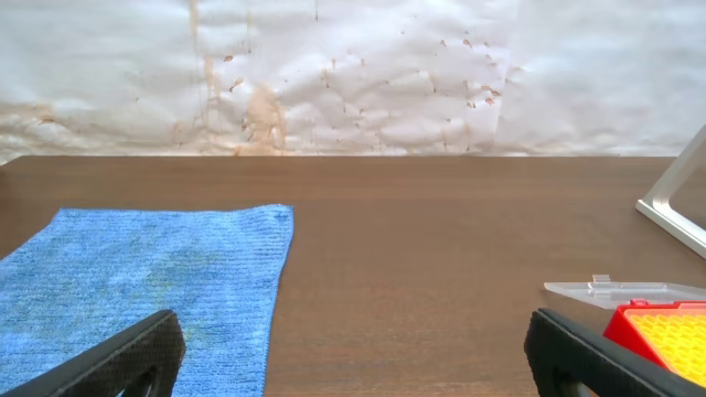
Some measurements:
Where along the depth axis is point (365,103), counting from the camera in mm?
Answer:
Roughly 585 millimetres
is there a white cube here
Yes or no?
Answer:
No
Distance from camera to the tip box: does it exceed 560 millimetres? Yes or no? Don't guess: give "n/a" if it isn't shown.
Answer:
No
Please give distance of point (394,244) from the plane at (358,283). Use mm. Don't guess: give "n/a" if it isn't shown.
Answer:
n/a
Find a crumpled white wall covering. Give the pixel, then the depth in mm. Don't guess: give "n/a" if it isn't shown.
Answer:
(353,77), 567 millimetres
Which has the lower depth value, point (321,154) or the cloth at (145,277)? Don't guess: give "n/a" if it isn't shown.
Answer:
The cloth at (145,277)
